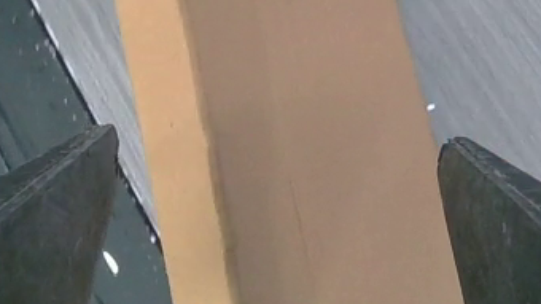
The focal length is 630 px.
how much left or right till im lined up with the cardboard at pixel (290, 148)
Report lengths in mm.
4 mm right.
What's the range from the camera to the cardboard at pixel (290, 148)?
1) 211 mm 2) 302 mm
1
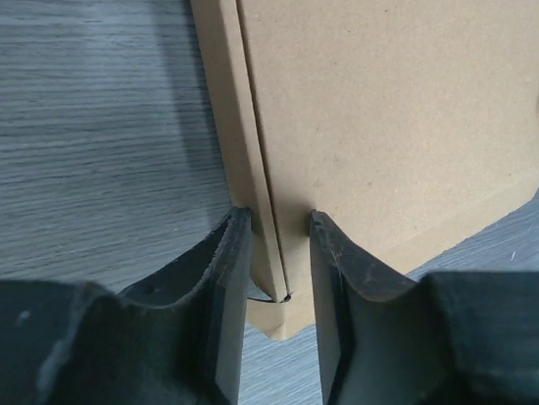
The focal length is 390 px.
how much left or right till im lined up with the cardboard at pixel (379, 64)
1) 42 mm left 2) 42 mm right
2
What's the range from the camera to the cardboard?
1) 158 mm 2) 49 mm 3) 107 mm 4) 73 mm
1
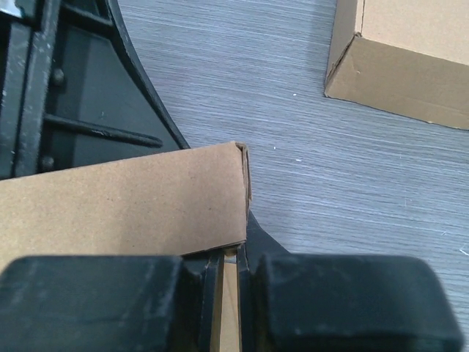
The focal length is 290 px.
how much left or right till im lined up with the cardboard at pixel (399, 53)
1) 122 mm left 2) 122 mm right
2
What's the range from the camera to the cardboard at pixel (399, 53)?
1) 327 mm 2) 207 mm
2
